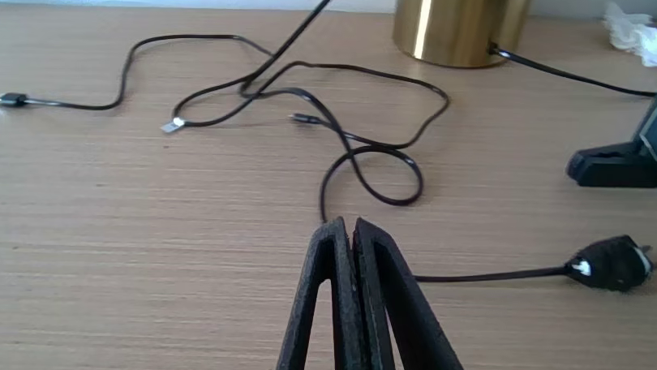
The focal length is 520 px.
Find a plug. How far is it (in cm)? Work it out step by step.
Pixel: (612, 265)
Edge pixels: (600, 241), (625, 291)
Apparent span = √((625 − 600)² + (291 − 241)²) = 56 px
True span ≈ 3.2 cm
Depth = focal length × true span / apparent span = 520 × 3.2 / 56 = 29.7 cm
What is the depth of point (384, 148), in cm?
39.0
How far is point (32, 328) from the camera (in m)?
0.286
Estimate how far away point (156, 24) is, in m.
0.533
